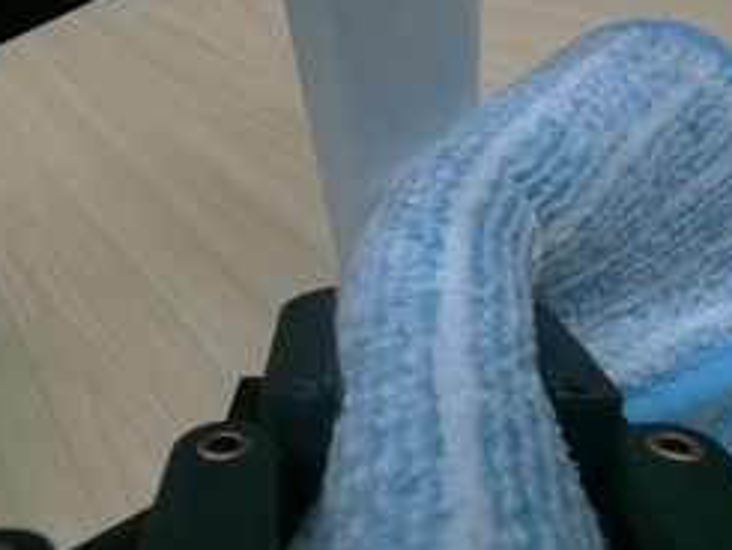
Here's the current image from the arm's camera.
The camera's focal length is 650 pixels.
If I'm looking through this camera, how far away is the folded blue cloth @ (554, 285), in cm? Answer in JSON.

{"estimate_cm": 11.9}

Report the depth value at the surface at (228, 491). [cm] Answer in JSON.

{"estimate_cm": 6.4}

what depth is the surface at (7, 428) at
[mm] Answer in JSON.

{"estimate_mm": 218}

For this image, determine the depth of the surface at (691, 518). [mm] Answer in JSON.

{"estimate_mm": 61}

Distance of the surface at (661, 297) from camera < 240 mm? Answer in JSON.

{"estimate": true}

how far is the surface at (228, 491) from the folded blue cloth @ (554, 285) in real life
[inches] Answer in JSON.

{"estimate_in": 3.0}

